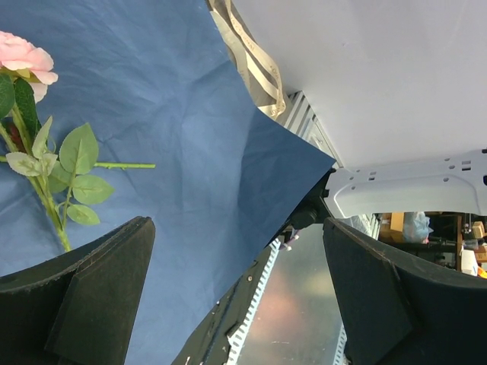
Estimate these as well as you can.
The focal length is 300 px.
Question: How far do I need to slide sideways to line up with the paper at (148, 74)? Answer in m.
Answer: 0.123 metres left.

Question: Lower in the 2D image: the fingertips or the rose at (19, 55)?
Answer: The fingertips.

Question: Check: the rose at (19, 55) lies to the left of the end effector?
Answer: Yep.

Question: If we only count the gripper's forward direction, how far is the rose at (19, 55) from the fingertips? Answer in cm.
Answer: 16.3 centimetres.

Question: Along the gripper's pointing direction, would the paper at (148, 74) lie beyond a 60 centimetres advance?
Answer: Nope.

